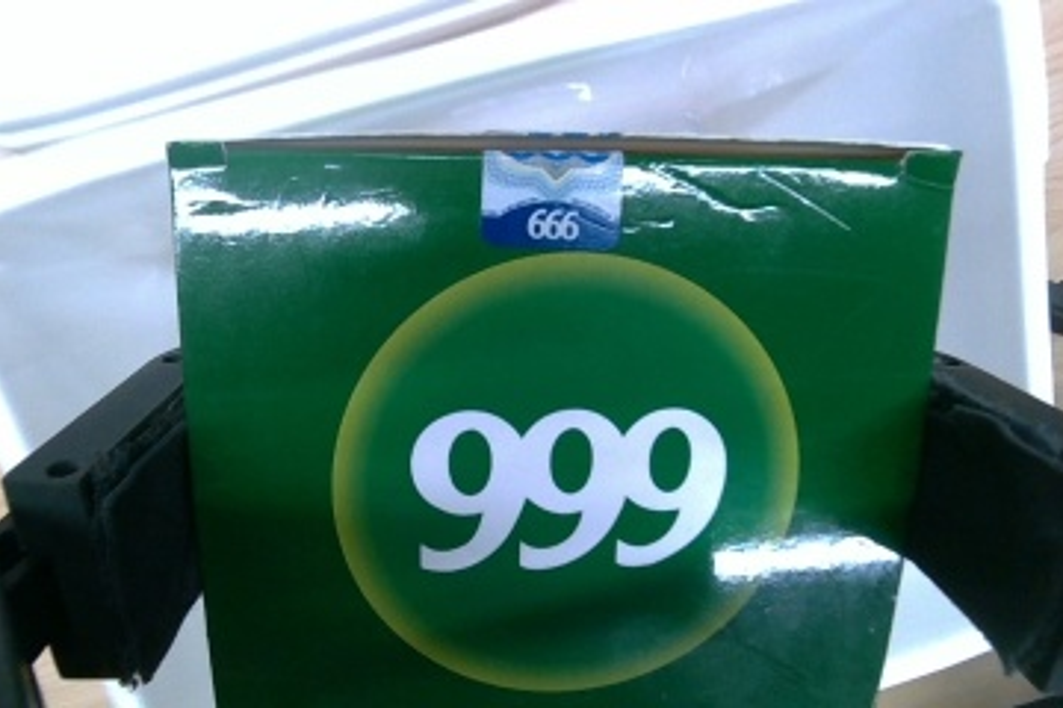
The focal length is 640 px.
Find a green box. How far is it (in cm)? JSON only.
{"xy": [559, 346], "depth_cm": 7.3}
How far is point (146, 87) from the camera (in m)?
0.214
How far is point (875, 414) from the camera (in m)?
0.077
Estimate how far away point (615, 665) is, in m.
0.081
